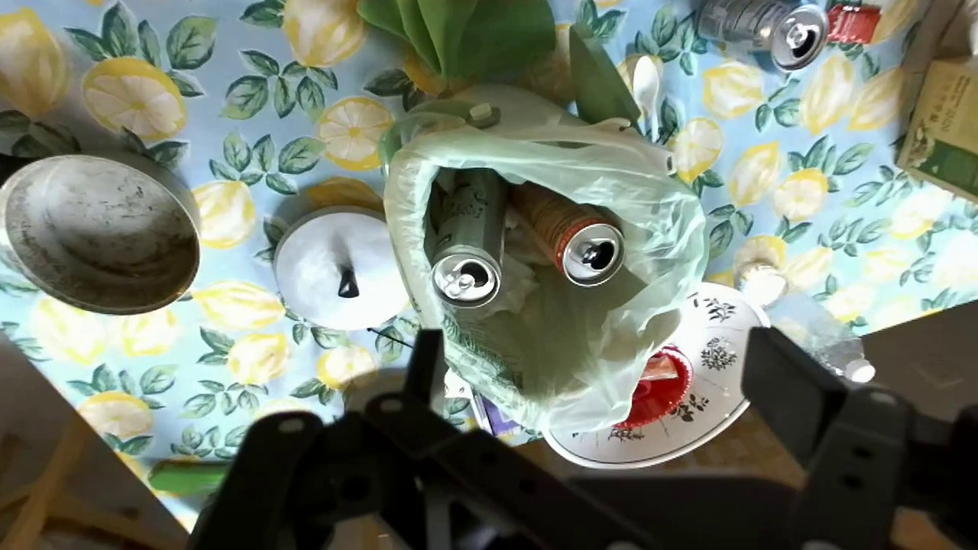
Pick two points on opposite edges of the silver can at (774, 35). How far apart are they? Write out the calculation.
Real size ~ 11.9 cm
Opposite edges: (699, 35), (827, 35)
Size in the image = 827 - 699 = 128 px
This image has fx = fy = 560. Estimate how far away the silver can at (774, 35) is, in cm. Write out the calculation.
Depth = focal length * real size / size in the image = 560 * 11.9 / 128 = 52.1 cm
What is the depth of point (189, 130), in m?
0.528
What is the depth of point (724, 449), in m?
1.093
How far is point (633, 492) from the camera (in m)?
0.092
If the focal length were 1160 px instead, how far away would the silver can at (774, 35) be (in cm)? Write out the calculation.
Depth = focal length * real size / size in the image = 1160 * 11.9 / 128 = 107.8 cm
